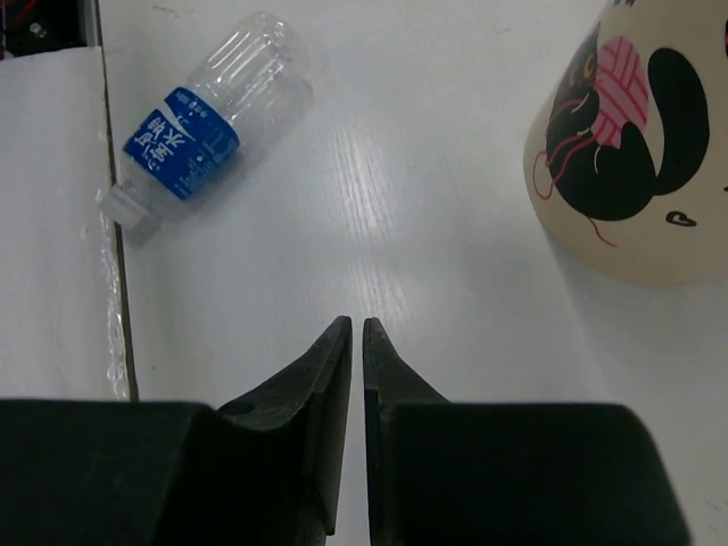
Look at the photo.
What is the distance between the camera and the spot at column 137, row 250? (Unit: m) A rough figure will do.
0.37 meters from the camera.

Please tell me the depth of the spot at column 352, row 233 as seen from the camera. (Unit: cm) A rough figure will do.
Estimated at 37 centimeters.

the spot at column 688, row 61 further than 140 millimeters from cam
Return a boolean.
true

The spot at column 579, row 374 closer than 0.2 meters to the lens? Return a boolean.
false

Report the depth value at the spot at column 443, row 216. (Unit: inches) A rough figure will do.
The depth is 15 inches.

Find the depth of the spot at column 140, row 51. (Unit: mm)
423 millimeters or so.

